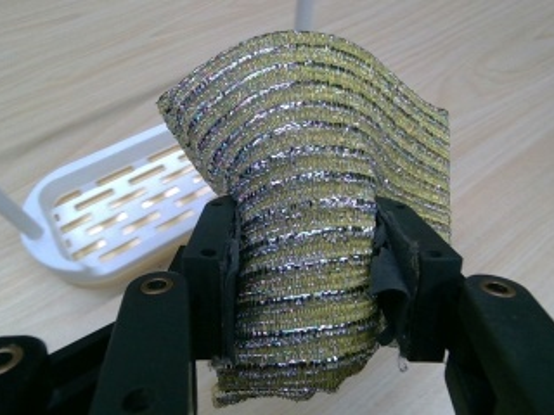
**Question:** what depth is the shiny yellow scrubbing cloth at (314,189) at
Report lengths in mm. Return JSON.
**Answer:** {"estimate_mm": 87}

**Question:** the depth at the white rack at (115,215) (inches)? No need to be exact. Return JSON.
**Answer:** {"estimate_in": 8}

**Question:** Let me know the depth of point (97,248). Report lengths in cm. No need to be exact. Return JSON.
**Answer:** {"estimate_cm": 20}

